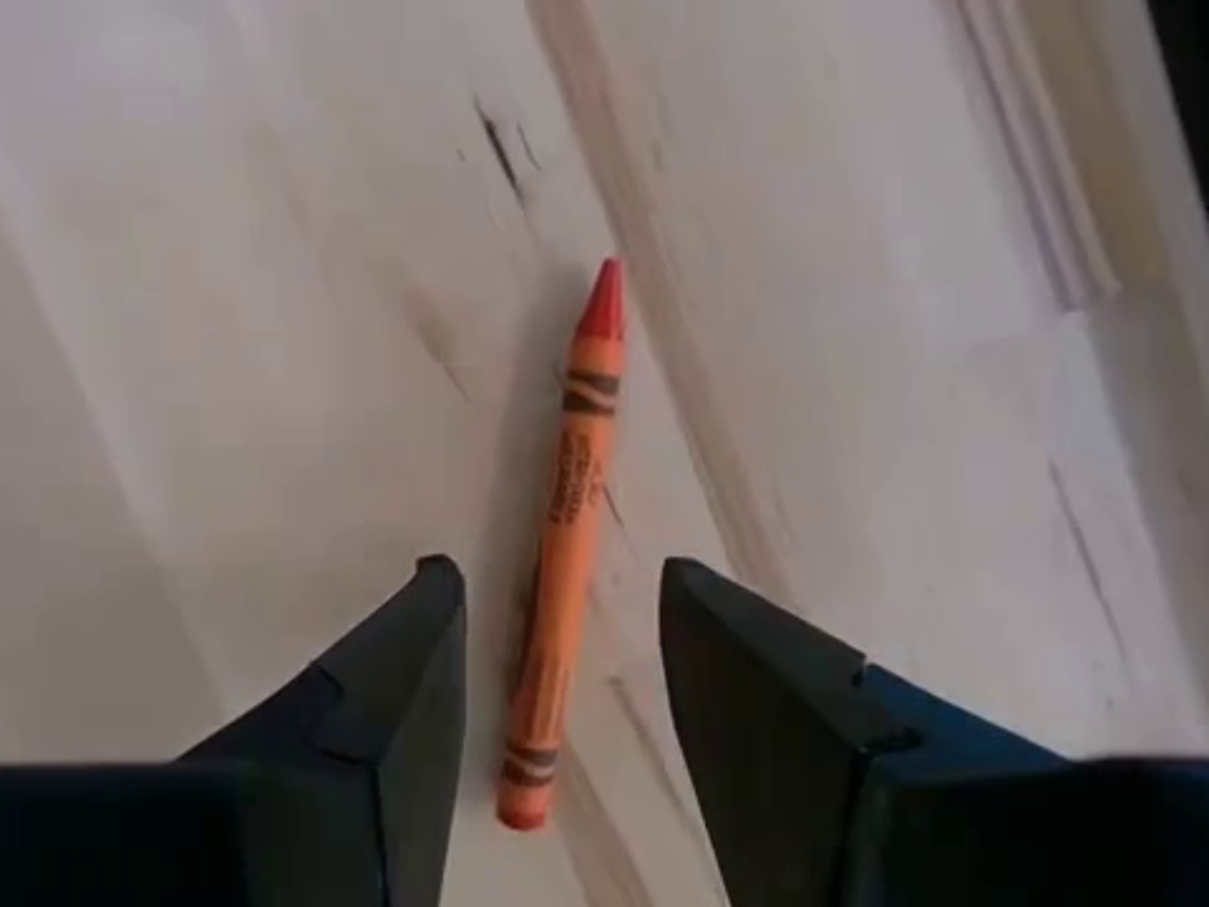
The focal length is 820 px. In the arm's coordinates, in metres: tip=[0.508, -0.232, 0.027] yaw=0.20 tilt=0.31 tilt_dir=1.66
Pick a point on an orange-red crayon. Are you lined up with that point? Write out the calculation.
Orange-red crayon: pixel (565, 479)
Going straight down, the gripper lands at: (563, 567)
Error right in the picture ≈ 0.000 m
Error up in the picture ≈ 0.013 m
Picture right, in the arm's axes = (cos(yaw), sin(yaw)) = (cos(0.20), sin(0.20)) = (0.980, 0.199)
Picture up, in the arm's axes = (-sin(yaw), cos(yaw)) = (-0.199, 0.980)
Move = error right × picture right + error up × picture up = 0.000 × (0.980, 0.199) + 0.013 × (-0.199, 0.980) = (-0.003, 0.013) m
New position = tip + move = (0.508, -0.232) + (-0.003, 0.013) = (0.505, -0.219) m
Length of the move = √((-0.003)² + 0.013²) = 0.013 m
Lined up (within 0.02 m)? 0.013 < 0.02, so yes
